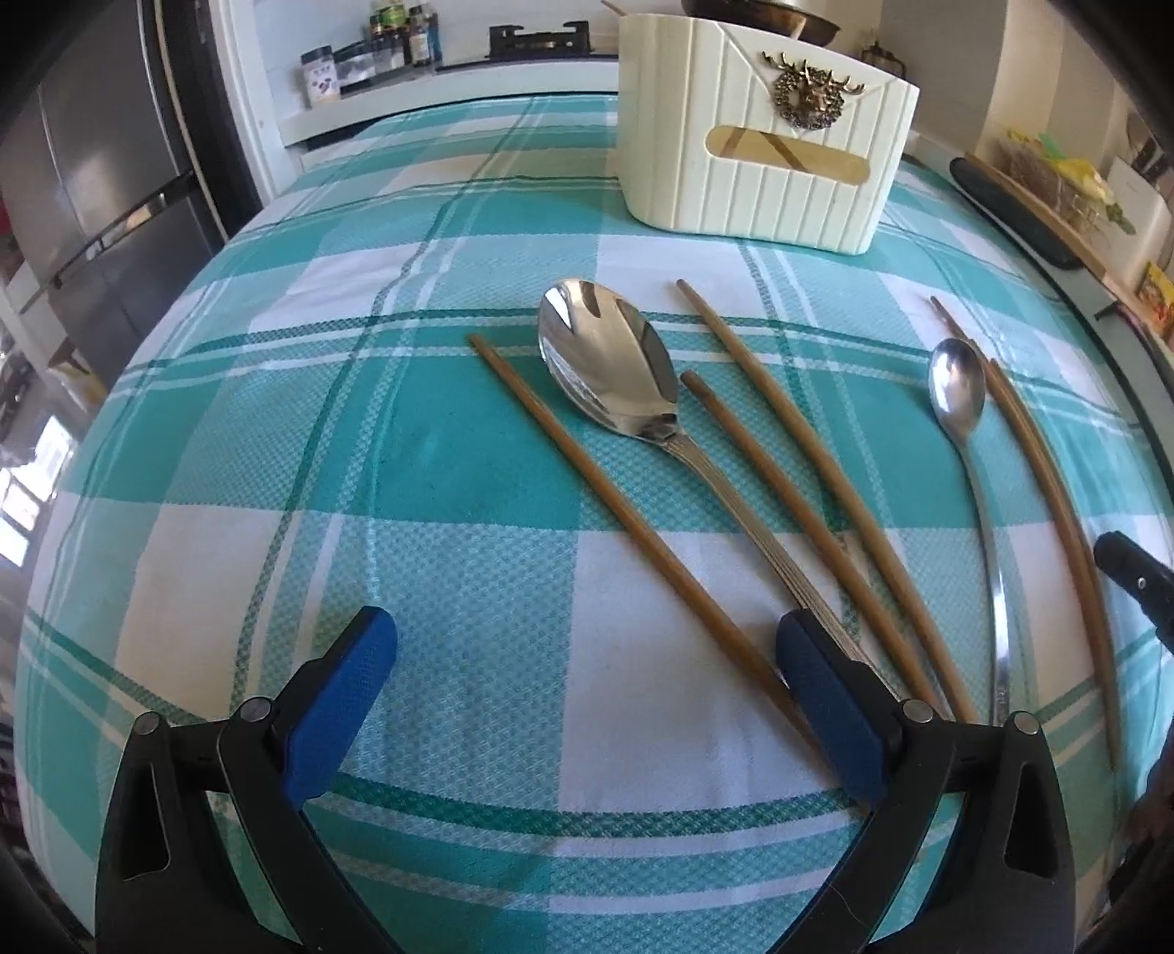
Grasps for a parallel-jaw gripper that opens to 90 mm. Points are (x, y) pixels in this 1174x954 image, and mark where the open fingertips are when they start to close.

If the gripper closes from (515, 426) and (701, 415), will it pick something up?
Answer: No

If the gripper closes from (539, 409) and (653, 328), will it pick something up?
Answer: Yes

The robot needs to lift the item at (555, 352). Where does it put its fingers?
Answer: [[519, 363], [688, 360]]

